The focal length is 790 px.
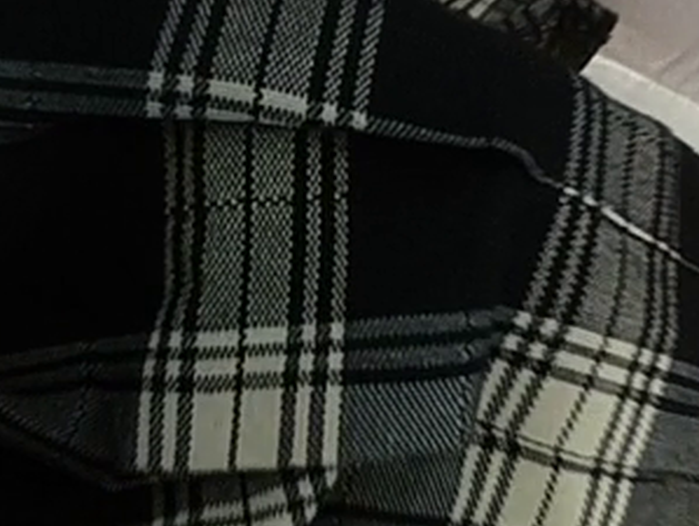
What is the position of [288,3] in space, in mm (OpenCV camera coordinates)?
(-11, -47, 138)

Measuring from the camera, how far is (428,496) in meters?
0.15

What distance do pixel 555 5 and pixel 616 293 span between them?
0.09 m

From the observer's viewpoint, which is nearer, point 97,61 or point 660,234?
point 97,61

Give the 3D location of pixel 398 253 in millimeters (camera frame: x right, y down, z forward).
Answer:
(9, -2, 140)

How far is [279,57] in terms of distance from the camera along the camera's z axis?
0.14m

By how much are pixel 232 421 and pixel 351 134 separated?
0.184 feet

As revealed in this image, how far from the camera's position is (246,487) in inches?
5.54

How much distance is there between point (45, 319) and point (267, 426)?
1.95 inches

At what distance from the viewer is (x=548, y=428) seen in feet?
0.50

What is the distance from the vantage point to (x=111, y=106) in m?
0.14

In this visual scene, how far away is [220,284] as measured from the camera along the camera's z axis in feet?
0.47

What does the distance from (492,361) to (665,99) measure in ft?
0.47

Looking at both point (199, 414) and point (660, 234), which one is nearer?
point (199, 414)

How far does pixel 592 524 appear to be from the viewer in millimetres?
157

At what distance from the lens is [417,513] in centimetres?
15.0

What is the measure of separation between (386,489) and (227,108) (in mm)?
78

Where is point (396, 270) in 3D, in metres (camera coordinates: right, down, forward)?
(0.008, 0.001, 0.140)

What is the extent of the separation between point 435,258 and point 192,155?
4.8cm

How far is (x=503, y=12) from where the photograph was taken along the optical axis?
20.8cm

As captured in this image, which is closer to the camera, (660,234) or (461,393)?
(461,393)
